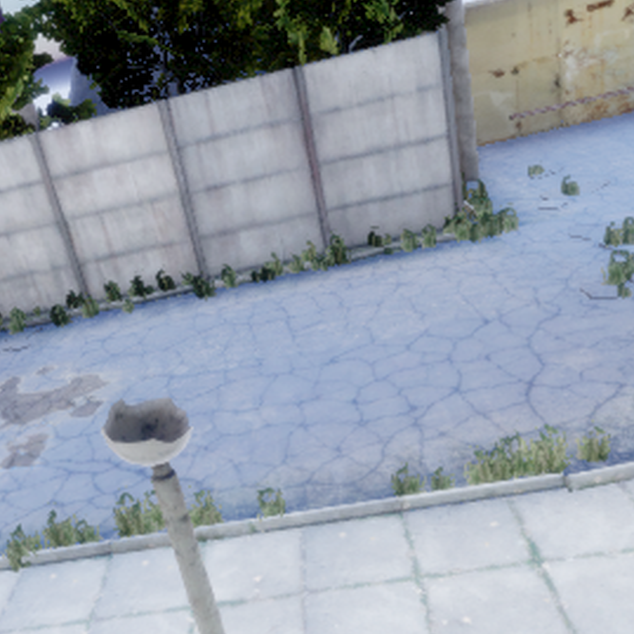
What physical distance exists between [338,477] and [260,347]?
4417mm

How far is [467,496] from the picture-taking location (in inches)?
289

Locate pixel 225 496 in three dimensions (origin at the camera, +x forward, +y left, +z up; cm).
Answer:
(817, 104, -202)

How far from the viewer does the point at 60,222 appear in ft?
52.7

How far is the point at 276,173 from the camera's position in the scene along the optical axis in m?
16.2

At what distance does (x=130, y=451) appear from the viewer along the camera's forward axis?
2.40m

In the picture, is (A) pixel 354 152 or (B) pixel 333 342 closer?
(B) pixel 333 342

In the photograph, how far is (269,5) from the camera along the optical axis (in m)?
17.9

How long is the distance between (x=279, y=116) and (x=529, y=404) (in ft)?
30.0

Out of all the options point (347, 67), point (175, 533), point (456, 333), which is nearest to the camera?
point (175, 533)

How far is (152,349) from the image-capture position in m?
13.1

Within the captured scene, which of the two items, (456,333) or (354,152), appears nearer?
(456,333)

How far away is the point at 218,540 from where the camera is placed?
24.3 ft

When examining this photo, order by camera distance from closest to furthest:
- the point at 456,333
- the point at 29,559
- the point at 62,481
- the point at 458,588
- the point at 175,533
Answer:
the point at 175,533
the point at 458,588
the point at 29,559
the point at 62,481
the point at 456,333

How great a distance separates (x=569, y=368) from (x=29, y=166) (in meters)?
11.5

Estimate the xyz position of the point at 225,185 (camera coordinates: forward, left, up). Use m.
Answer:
(16.22, 2.02, 2.69)

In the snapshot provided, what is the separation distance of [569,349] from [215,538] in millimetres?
5336

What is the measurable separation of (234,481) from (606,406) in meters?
4.18

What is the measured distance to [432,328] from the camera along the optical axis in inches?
460

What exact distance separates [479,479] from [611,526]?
4.16ft

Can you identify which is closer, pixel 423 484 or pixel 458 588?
pixel 458 588

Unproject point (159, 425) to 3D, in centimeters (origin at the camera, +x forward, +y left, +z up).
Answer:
(267, 58, -40)

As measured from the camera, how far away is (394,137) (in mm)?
15973
